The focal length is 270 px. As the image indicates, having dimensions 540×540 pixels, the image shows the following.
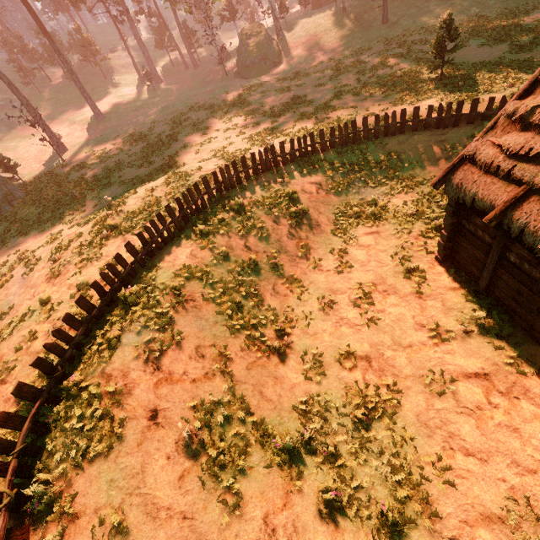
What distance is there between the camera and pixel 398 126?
15.6 meters

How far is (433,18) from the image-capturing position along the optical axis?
90.2ft

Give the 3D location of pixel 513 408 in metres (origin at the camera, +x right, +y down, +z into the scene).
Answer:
(5.95, 3.39, 6.60)

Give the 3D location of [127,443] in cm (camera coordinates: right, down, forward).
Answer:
(-317, 386, 601)

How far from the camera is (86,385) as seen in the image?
6973mm

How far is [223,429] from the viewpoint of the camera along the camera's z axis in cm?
667

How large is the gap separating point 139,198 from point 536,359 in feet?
56.9

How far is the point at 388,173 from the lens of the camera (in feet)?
47.7

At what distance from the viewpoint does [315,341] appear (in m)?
9.32

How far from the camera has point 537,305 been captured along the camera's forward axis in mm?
7008

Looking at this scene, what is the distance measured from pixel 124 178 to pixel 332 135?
670 inches

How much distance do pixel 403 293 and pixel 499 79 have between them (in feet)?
52.9

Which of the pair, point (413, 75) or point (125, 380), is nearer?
point (125, 380)

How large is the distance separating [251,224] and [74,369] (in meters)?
8.35

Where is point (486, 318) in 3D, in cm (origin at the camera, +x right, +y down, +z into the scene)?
(656, 147, 819)

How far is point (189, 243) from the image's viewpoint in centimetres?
1132

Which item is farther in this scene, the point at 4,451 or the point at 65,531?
the point at 4,451

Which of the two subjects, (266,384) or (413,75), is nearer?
(266,384)

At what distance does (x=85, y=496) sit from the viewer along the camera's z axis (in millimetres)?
5434

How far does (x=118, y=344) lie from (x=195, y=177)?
10.9 metres

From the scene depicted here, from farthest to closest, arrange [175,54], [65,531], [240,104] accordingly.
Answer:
[175,54] > [240,104] > [65,531]

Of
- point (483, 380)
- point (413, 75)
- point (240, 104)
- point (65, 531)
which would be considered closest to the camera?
point (65, 531)

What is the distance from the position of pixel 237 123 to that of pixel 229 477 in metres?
26.0
